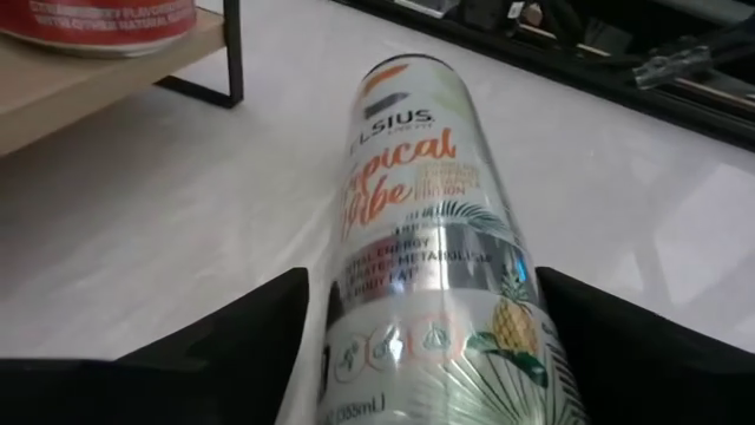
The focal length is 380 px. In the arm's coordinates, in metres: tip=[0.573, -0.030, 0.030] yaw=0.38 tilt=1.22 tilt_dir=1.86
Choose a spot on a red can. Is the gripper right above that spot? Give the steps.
Red can: pixel (106, 18)
Going straight down, the gripper lands at: (416, 282)
Offset right in the image ≈ -0.106 m
Offset up in the image ≈ 0.059 m
Image right, in the arm's axes = (cos(yaw), sin(yaw)) = (cos(0.38), sin(0.38)) = (0.929, 0.371)
Image up, in the arm's axes = (-sin(yaw), cos(yaw)) = (-0.371, 0.929)
Move = offset right × image right + offset up × image up = -0.106 × (0.929, 0.371) + 0.059 × (-0.371, 0.929) = (-0.120, 0.015) m
Target = tip + move = (0.573, -0.030) + (-0.120, 0.015) = (0.453, -0.015) m
Distance to move = √((-0.120)² + 0.015²) = 0.121 m
Lined up (within 0.02 m)? 0.121 ≥ 0.02, so no
